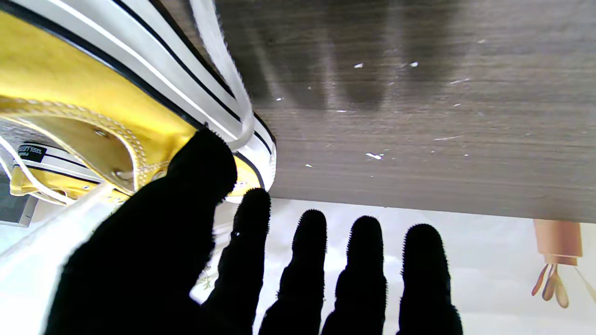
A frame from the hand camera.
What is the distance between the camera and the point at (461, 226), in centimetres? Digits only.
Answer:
41.6
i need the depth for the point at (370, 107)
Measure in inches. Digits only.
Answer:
5.8
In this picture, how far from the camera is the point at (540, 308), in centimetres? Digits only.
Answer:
37.5
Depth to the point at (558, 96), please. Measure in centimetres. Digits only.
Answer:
11.8
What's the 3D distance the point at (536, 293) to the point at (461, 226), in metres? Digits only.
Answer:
0.139
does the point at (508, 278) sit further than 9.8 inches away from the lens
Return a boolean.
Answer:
True
